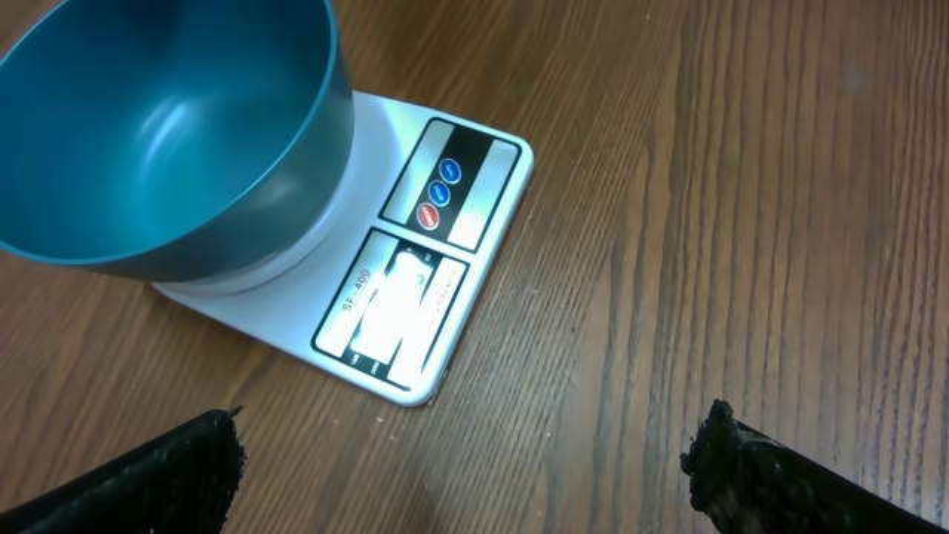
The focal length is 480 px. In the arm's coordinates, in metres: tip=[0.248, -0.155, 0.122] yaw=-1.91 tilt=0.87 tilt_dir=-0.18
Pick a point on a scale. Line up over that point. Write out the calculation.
Scale: pixel (358, 298)
Spot straight below the gripper: (526, 458)
Gap right in the picture ~ -0.078 m
Gap up in the picture ~ 0.072 m
Picture right, in the arm's axes = (cos(yaw), sin(yaw)) = (cos(-1.91), sin(-1.91)) = (-0.333, -0.943)
Picture up, in the arm's axes = (-sin(yaw), cos(yaw)) = (0.943, -0.333)
Move = gap right * picture right + gap up * picture up = -0.078 * (-0.333, -0.943) + 0.072 * (0.943, -0.333) = (0.094, 0.050) m
New position = tip + move = (0.248, -0.155) + (0.094, 0.050) = (0.342, -0.105) m
Distance to move = sqrt(0.094**2 + 0.050**2) = 0.106 m
Already lined up (within 0.02 m)? 0.106 >= 0.02, so no
